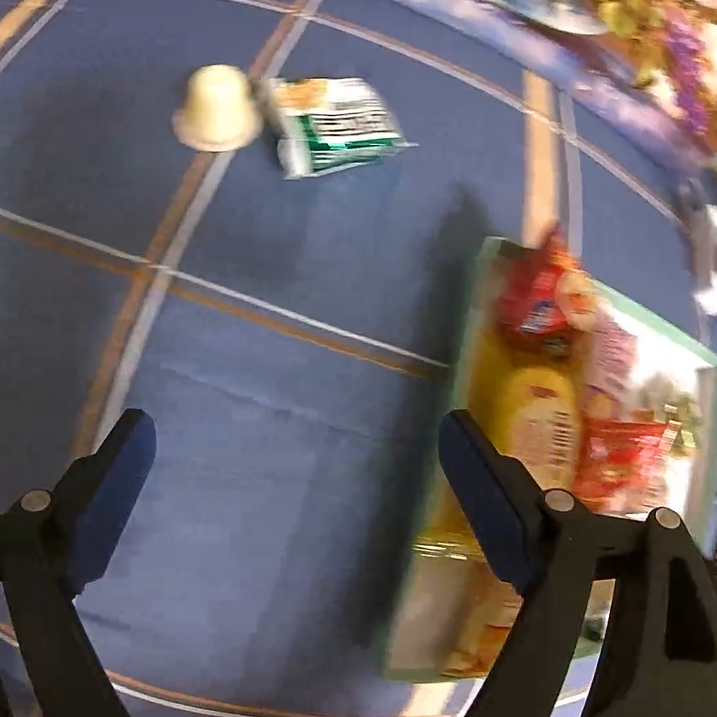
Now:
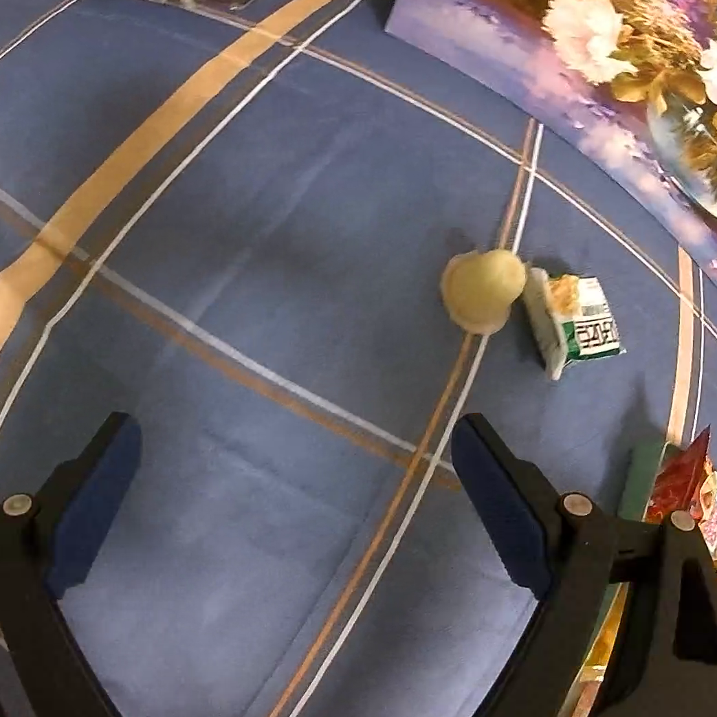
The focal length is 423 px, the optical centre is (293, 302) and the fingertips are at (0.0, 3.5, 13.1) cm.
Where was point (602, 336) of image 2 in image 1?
[366, 126]
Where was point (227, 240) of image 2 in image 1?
[3, 133]
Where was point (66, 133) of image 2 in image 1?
out of view
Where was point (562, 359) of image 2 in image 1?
[302, 150]
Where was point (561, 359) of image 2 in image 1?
[300, 150]
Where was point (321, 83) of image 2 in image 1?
out of view
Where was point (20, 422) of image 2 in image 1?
out of view
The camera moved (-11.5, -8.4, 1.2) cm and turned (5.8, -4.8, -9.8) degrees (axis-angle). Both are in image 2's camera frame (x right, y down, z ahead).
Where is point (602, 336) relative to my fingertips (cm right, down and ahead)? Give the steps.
In image 1: (366, 126)
Lens distortion: too large to triangulate
Depth: about 20.4 cm
Right of the camera: about 18.6 cm
Down from the camera: about 2.1 cm
From the fingertips = (right, down, depth) - fingertips = (18.6, 2.1, 20.4) - (0.0, 3.5, 13.1) = (18.6, -1.4, 7.3) cm
Between the fingers? no
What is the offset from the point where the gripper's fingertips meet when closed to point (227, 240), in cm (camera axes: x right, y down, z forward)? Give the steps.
In image 1: (3, 133)
Lens distortion: too large to triangulate
Depth: about 22.1 cm
Right of the camera = (x - centre x) * depth / focal length = (227 - 293) * 22.1 / 423 = -3.4 cm
Down from the camera = (y - centre y) * depth / focal length = (240 - 302) * 22.1 / 423 = -3.2 cm
From the fingertips = (right, down, depth) - fingertips = (-3.4, -3.2, 22.1) - (0.0, 3.5, 13.1) = (-3.4, -6.7, 9.0) cm
Between the fingers? no
